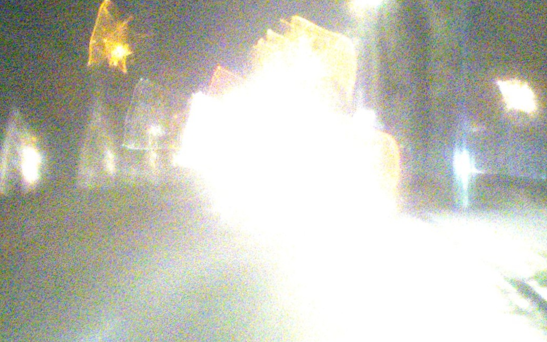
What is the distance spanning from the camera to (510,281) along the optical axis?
18230 mm

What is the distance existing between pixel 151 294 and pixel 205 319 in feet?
6.30

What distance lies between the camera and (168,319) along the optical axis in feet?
48.4

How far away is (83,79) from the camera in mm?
44612

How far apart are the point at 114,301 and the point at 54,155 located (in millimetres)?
40603

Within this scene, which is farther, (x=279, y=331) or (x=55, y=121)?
(x=55, y=121)

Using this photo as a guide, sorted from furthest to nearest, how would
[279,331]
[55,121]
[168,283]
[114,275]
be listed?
1. [55,121]
2. [114,275]
3. [168,283]
4. [279,331]

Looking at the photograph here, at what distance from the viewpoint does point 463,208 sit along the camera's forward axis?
115ft

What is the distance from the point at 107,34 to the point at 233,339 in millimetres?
31894

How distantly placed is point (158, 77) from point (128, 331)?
42.9m

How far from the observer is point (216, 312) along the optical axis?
1484 centimetres

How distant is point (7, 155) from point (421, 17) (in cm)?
1458

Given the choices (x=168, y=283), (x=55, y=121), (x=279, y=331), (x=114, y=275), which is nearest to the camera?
(x=279, y=331)

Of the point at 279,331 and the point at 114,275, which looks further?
the point at 114,275

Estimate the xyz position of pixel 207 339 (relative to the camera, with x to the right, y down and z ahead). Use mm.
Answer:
(-476, 1210, 13139)

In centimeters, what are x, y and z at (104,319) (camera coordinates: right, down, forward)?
(-135, 118, 1453)

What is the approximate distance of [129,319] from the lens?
14411 millimetres

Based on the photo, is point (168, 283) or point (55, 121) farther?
point (55, 121)

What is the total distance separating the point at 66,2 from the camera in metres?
44.0

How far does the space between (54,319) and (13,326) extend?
0.47 metres

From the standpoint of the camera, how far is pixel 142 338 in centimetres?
1317

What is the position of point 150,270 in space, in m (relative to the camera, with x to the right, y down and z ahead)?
(-1.30, 1.04, 19.16)

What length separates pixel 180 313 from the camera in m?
14.8
